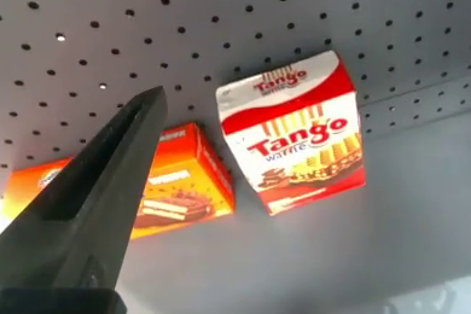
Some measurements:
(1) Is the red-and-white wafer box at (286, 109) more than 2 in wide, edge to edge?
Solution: Yes.
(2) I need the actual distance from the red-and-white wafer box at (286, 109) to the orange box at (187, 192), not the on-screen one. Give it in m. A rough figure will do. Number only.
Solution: 0.13
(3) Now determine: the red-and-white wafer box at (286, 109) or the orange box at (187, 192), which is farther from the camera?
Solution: orange box
